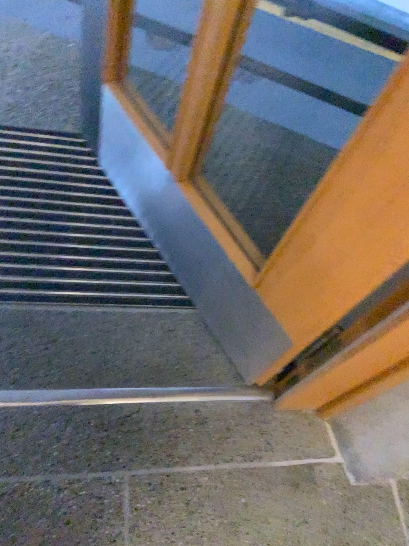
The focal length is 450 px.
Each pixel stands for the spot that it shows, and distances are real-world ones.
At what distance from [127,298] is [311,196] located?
2.18ft

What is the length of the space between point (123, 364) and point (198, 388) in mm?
204

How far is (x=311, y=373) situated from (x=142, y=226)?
2.12 feet

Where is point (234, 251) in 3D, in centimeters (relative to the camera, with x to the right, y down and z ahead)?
(7, -4, 102)

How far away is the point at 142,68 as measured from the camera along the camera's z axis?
1.79 m

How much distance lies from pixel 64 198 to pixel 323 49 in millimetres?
3141

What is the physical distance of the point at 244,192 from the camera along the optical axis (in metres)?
1.59

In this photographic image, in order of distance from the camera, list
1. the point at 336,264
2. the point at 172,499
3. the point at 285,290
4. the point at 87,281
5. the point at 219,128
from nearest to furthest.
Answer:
1. the point at 336,264
2. the point at 285,290
3. the point at 172,499
4. the point at 87,281
5. the point at 219,128

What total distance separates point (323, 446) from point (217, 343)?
382 millimetres

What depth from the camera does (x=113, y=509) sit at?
1002 mm

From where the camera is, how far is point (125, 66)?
1.25 m

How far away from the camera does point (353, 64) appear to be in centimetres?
369

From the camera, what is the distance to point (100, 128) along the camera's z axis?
144cm

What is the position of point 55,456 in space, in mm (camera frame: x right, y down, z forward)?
(-339, 431, 1036)

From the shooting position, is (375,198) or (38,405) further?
(38,405)

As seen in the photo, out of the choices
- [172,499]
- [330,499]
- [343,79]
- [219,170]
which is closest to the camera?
[172,499]

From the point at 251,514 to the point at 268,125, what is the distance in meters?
1.37

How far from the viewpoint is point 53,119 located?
5.04 ft

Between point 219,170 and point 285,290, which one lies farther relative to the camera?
point 219,170

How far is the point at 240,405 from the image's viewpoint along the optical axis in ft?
3.90

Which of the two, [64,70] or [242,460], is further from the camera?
[64,70]

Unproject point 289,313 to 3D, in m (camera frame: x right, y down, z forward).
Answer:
(0.17, 0.09, 0.92)

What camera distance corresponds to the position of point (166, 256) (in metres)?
1.31
